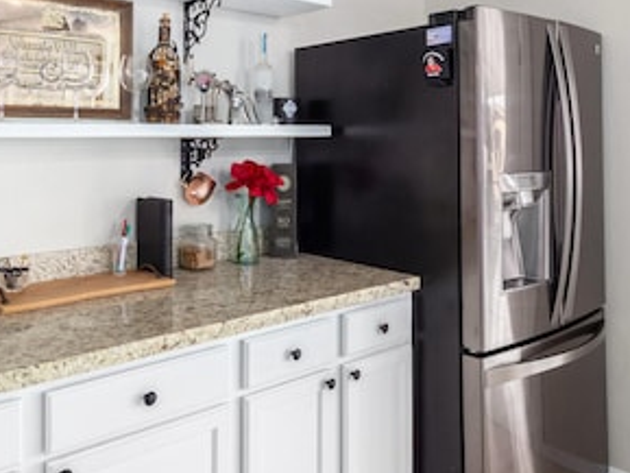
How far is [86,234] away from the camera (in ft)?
6.69

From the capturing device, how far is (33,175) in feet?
6.20

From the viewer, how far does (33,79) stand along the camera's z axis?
5.99ft

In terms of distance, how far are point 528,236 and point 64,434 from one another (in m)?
1.61

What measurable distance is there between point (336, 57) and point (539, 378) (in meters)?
1.32

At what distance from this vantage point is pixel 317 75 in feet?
8.24

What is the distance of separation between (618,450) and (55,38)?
262 cm

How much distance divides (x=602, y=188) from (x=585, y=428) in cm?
91

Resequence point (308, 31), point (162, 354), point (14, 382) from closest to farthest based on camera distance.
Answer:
point (14, 382) < point (162, 354) < point (308, 31)

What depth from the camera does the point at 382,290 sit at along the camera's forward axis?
82.3 inches

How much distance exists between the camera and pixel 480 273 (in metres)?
2.11

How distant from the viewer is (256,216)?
8.31 ft

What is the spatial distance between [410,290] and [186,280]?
2.41 feet

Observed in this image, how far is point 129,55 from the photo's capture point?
201 cm

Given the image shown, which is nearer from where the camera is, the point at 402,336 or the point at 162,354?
the point at 162,354

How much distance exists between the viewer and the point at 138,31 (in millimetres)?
2077

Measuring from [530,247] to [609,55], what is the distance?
91 centimetres

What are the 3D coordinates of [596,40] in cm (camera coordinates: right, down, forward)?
(108, -77, 256)

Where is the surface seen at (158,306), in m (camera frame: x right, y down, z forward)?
(-0.43, 0.18, 1.78)

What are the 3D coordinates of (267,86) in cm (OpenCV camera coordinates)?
(-19, -58, 241)

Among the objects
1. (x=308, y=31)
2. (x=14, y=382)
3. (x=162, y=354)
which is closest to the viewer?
(x=14, y=382)

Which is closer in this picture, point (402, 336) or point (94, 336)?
point (94, 336)

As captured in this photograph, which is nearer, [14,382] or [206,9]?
[14,382]
